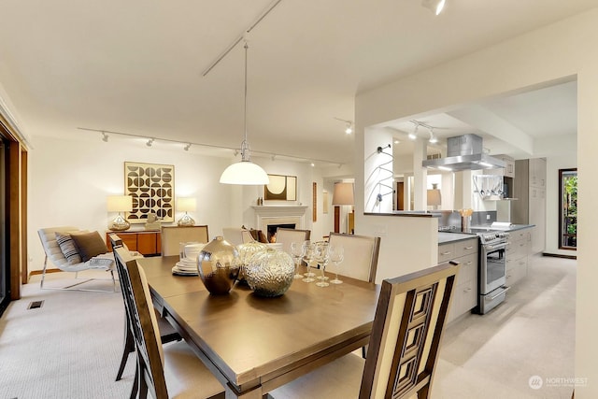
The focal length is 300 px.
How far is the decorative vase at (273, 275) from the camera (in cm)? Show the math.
Edges: (244, 270), (295, 270)
Actual span ≈ 25.2 cm
Span in the image = 295 - 244 = 51 px
Distance from the camera = focal length * actual span / span in the image = 300 * 25.2 / 51 = 148.2 cm
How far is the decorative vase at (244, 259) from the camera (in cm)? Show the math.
Edges: (263, 243), (239, 282)
Actual span ≈ 27.6 cm
Span in the image = sqrt((263 - 239)^2 + (282 - 243)^2) = 46 px
Distance from the camera = focal length * actual span / span in the image = 300 * 27.6 / 46 = 180.0 cm
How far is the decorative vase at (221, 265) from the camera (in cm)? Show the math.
Edges: (218, 236), (218, 295)
Actual span ≈ 30.3 cm
Span in the image = 295 - 236 = 59 px
Distance from the camera = focal length * actual span / span in the image = 300 * 30.3 / 59 = 154.1 cm
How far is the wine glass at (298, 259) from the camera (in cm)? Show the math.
Edges: (297, 242), (296, 278)
Actual span ≈ 22.3 cm
Span in the image = sqrt((297 - 296)^2 + (278 - 242)^2) = 36 px
Distance from the camera = focal length * actual span / span in the image = 300 * 22.3 / 36 = 185.8 cm
